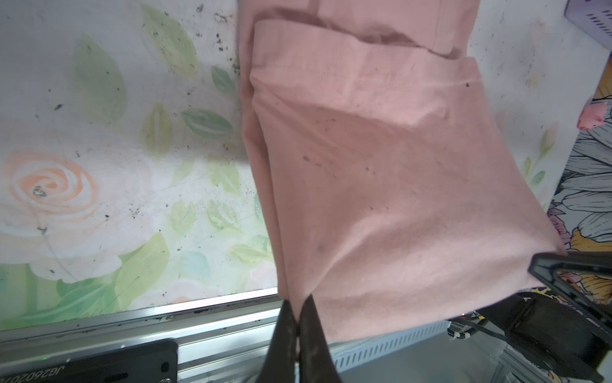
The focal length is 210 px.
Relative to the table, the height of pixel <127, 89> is 0.000 metres.
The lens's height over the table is 0.189 metres.
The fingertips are 0.119 metres off the table.
